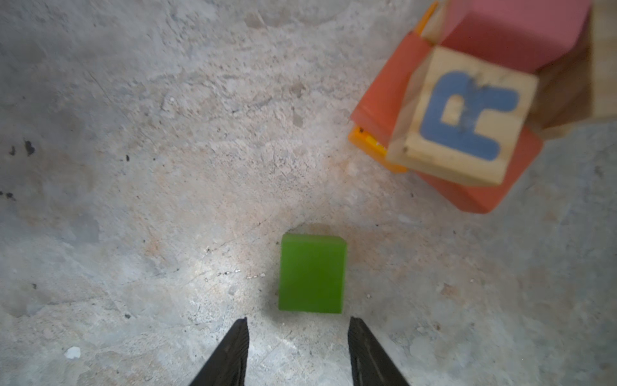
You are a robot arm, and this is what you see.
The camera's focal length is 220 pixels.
Question: If you had to move the orange-red block near (x=384, y=93) by hand to line it up with the gripper, which sideways direction in the image would you move it?
Answer: Left.

Question: Up or down in the image: which way must the orange-red block near (x=384, y=93) move to reach the loose green cube near (x=312, y=272)?
Answer: Down.

